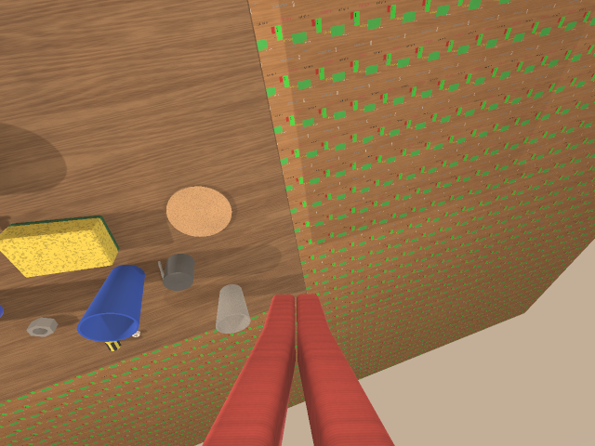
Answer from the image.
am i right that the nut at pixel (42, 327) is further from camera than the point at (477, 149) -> nope
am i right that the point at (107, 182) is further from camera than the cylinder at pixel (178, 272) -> nope
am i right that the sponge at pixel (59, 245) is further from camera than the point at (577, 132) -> nope
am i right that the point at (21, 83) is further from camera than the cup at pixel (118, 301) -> nope
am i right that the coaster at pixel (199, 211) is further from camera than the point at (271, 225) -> nope
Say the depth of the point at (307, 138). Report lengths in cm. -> 123.3 centimetres
